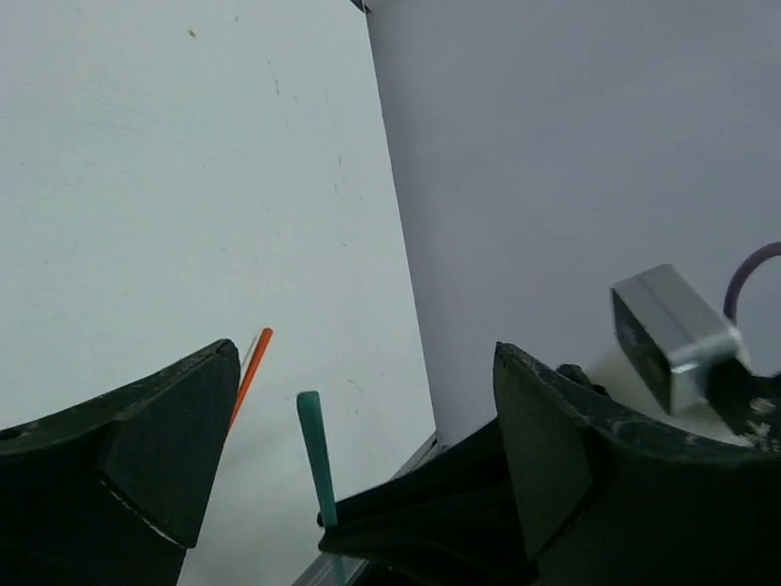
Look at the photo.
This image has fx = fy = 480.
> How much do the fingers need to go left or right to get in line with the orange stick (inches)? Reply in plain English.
3.9 inches left, roughly.
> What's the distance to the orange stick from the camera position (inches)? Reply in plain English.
The depth is 16.9 inches.
